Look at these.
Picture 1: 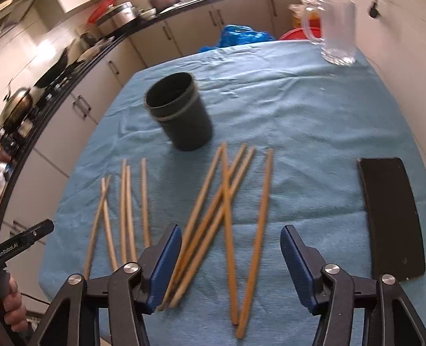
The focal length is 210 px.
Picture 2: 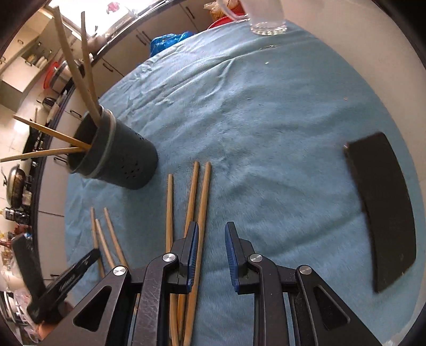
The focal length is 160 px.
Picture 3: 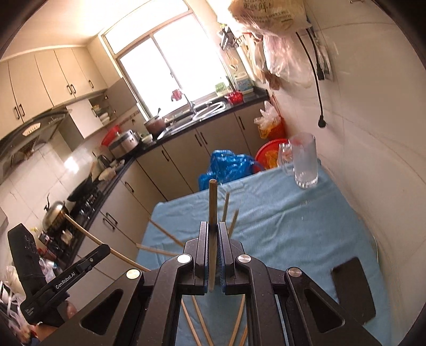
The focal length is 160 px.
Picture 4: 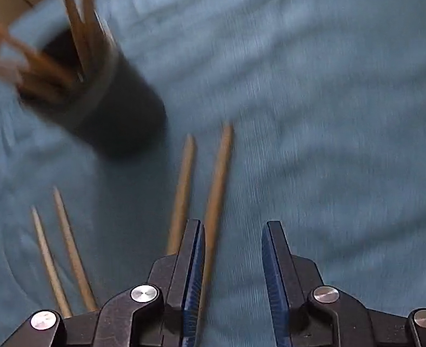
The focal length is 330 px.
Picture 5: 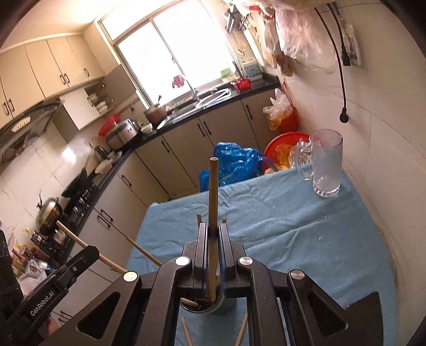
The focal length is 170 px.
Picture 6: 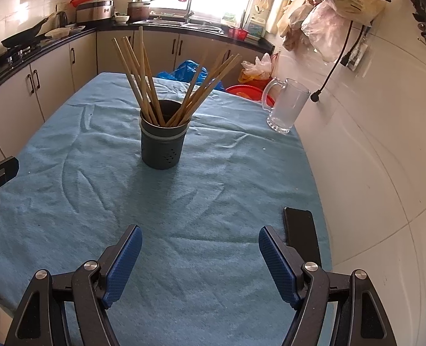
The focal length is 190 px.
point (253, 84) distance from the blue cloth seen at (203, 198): 110.2 cm
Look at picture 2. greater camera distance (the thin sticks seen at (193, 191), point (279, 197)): the thin sticks seen at (193, 191)
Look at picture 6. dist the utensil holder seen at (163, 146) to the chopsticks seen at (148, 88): 9.7 cm
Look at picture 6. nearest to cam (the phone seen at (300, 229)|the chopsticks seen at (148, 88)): the chopsticks
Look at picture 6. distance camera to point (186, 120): 28.1 cm
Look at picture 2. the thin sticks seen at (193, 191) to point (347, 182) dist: 16.3 cm
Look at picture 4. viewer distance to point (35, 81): 21.3 cm
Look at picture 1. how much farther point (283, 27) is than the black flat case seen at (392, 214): 90.6 cm
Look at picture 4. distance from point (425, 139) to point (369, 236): 7.6 cm
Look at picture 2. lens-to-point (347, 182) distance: 11.8 cm
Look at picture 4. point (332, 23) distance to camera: 24.6 cm
